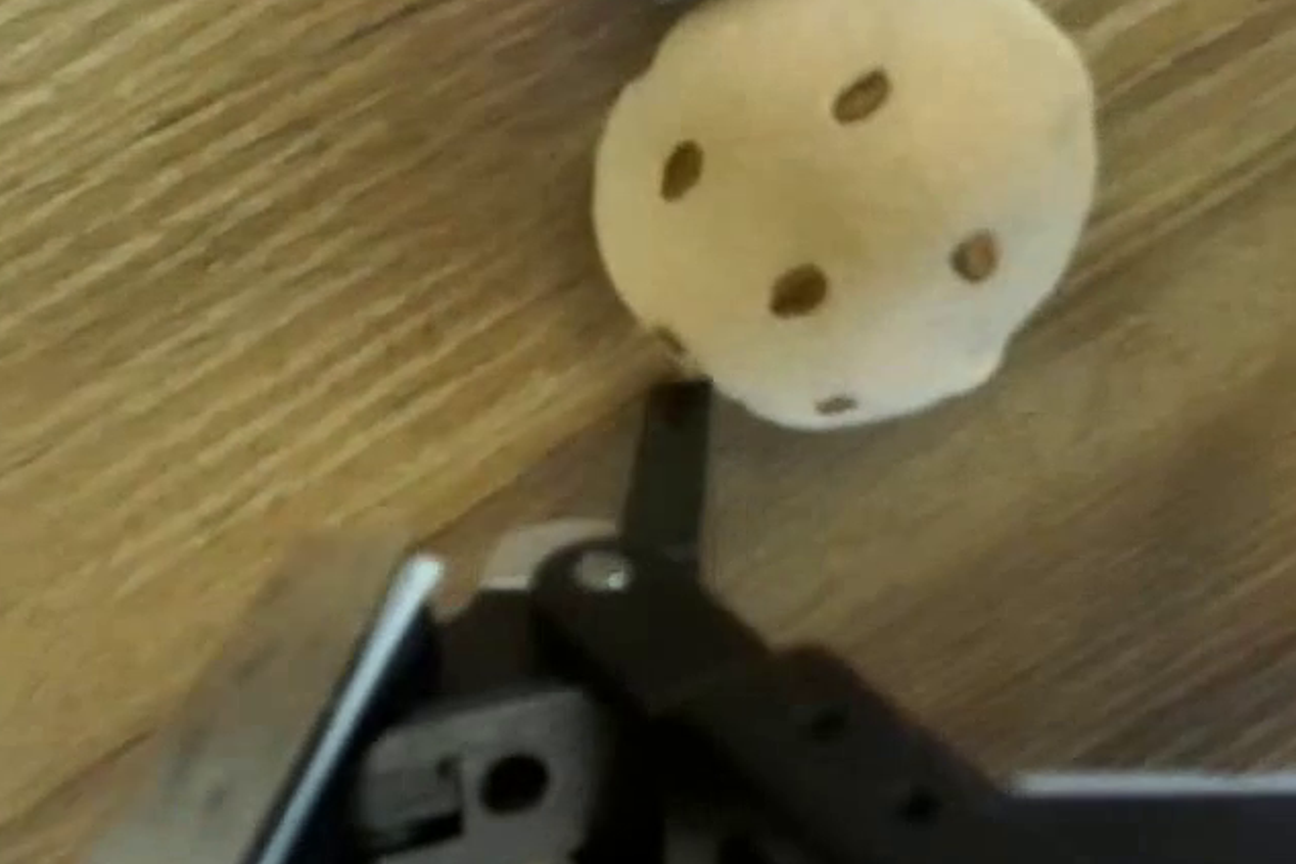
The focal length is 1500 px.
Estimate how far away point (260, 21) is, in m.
0.166
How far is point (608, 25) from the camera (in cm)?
17.4
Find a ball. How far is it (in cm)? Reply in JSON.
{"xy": [849, 188], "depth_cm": 14.4}
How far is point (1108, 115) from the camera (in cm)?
18.9
